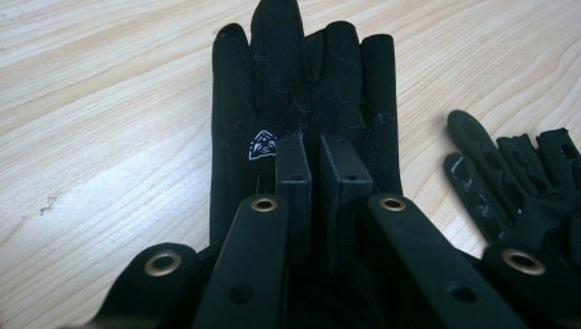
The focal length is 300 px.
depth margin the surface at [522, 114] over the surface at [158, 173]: 5.7 centimeters
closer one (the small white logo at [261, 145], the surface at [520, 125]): The small white logo at [261, 145]
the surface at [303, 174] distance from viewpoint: 8.9 centimeters
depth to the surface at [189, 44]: 21.6 centimeters
